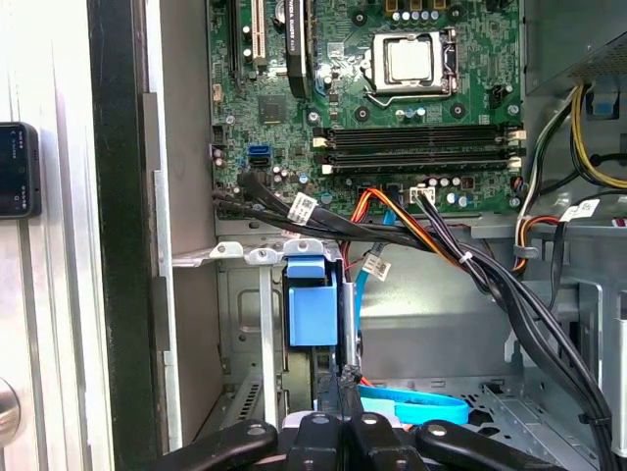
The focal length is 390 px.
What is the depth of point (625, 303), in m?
0.20
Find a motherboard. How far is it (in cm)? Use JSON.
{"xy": [343, 97], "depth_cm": 30.4}
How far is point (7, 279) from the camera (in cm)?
33.5
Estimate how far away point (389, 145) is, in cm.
29.7
